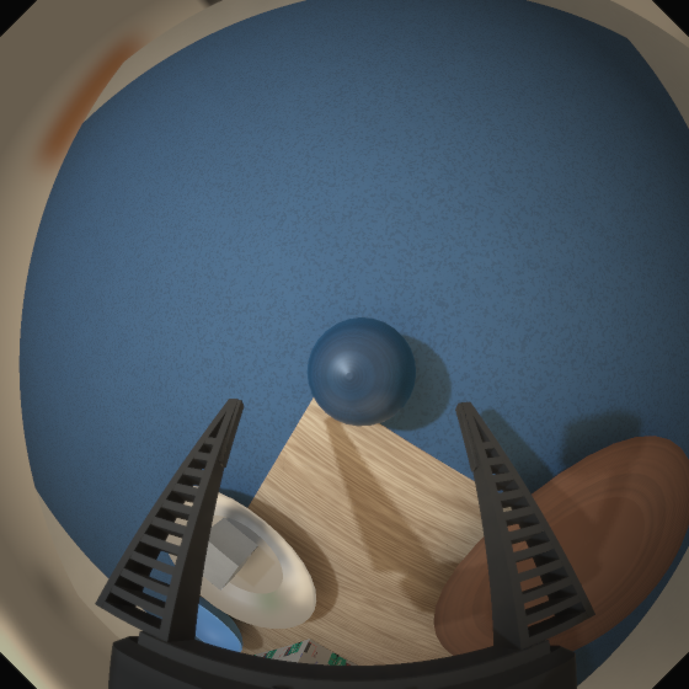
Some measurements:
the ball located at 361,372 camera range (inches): 4.8
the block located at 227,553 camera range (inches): 6.5
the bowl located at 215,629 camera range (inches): 8.1
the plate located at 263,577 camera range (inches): 7.5
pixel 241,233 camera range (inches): 8.1
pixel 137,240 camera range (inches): 9.6
